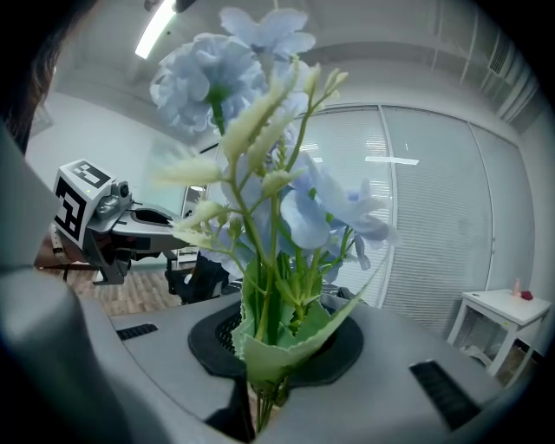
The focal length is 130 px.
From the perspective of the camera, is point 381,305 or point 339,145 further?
point 339,145

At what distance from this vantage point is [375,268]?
2.526ft

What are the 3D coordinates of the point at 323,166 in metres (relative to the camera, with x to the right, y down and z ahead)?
(0.380, -0.469, 1.040)

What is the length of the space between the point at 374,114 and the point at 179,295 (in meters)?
2.32

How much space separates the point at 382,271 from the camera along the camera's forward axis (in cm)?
74.0

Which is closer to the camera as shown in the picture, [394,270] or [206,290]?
[394,270]

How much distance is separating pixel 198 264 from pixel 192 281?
202mm

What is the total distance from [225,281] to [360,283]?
107.3 cm

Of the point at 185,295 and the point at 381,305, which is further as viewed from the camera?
the point at 185,295

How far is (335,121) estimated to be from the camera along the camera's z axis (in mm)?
1028

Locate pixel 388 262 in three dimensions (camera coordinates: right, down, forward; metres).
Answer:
(0.760, 0.286, 0.723)

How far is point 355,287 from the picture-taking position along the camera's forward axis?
0.82 meters

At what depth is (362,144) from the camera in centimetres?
90.2

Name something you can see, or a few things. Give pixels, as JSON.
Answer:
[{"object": "stems", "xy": [265, 409]}]

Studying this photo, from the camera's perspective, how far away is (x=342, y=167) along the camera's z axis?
3.162ft

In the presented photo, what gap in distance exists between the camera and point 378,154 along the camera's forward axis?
83.4 cm

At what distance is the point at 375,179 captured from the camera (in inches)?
33.01

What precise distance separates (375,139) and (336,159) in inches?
15.87
